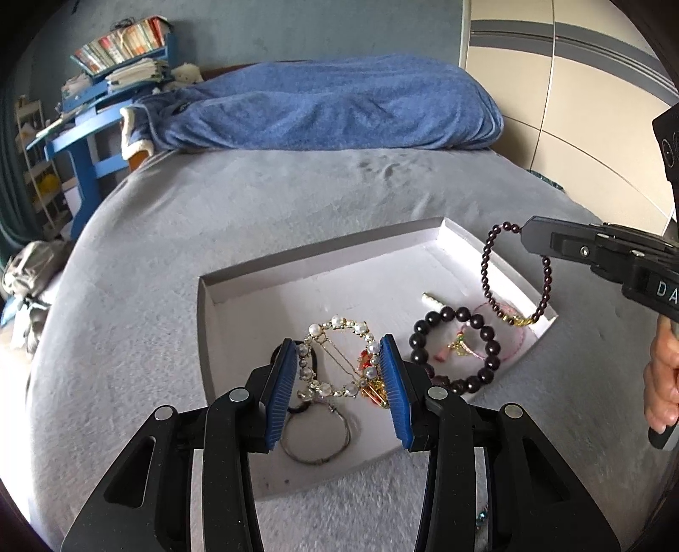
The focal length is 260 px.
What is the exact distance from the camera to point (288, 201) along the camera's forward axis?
0.404 metres

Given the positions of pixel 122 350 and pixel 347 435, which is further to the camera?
pixel 122 350

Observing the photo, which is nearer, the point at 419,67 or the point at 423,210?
the point at 423,210

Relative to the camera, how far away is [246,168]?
0.541m

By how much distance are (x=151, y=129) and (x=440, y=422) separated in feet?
3.003

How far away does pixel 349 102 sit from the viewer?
0.711 meters

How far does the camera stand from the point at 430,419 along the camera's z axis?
0.229 ft

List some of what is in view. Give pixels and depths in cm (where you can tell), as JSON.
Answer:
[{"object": "thin wire ring", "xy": [316, 442]}, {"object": "pink cord bracelet", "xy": [516, 340]}, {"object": "black bead bracelet", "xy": [450, 316]}, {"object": "grey bed cover", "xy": [255, 204], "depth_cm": 39.4}, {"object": "round pearl hair clip", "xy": [335, 325]}, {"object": "blue blanket", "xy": [323, 111], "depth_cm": 69.7}]

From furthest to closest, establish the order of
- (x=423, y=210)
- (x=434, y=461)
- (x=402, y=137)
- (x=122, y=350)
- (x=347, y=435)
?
(x=402, y=137) > (x=423, y=210) > (x=122, y=350) > (x=347, y=435) > (x=434, y=461)

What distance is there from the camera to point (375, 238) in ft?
0.925

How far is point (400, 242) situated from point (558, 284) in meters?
0.248

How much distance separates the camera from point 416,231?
303 millimetres

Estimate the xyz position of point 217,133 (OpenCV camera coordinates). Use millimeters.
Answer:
(-376, -452, 648)

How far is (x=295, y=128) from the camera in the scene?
702 mm

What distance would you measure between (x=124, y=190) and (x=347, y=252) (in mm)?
504

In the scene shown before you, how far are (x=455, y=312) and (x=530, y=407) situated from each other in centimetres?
11.6

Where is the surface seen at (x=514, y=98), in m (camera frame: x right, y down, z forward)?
(1.085, -1.127, 1.041)

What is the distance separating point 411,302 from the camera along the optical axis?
24.9 cm
